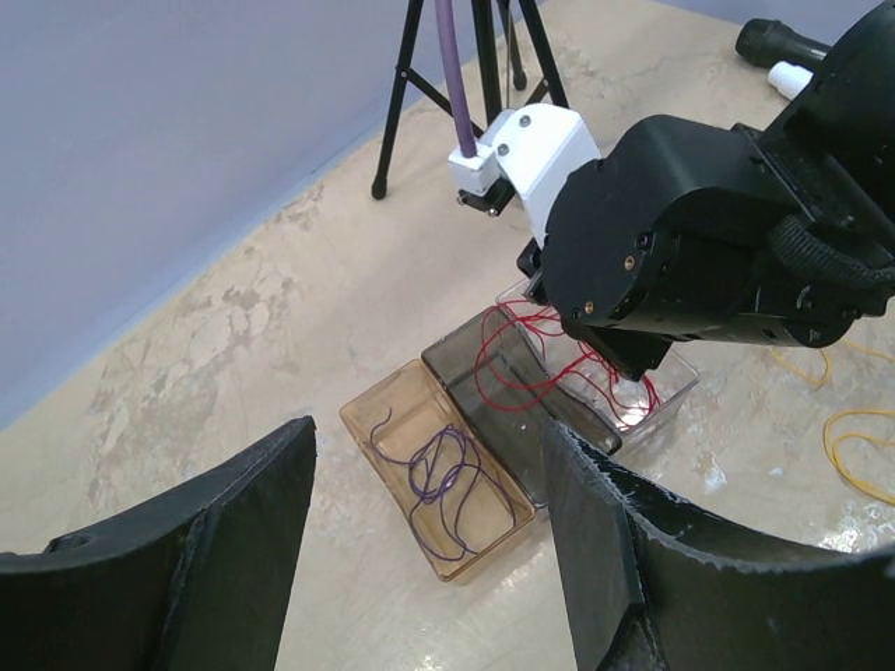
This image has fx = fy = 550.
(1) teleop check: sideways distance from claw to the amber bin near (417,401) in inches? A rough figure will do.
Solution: 1 inch left.
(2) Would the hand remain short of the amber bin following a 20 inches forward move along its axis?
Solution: No.
